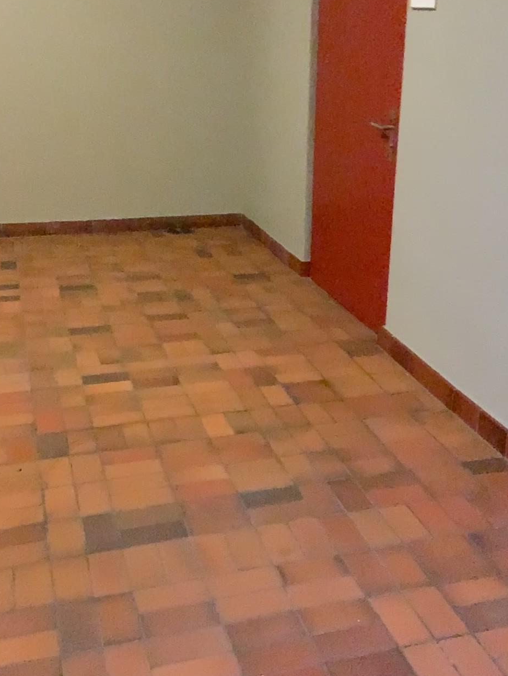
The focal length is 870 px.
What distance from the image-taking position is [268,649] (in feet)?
7.12

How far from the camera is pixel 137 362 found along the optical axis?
3.91m

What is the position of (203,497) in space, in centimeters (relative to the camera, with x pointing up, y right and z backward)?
(-52, -17, -285)

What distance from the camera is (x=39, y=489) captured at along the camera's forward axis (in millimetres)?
2875

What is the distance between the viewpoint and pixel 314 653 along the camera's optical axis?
2.16 m

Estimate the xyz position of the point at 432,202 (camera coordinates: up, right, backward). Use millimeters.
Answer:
(555, 735, -3560)

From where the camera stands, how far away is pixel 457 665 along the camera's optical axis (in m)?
2.12

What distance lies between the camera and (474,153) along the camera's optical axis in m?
3.21

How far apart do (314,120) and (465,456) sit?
2.35m

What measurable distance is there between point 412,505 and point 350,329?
1.66 metres

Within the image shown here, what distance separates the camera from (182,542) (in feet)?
8.56

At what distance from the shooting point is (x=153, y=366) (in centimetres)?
387

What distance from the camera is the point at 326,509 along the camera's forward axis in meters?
2.79

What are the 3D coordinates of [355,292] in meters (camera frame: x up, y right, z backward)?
(0.23, 0.52, -4.50)

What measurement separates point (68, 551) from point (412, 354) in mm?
1921
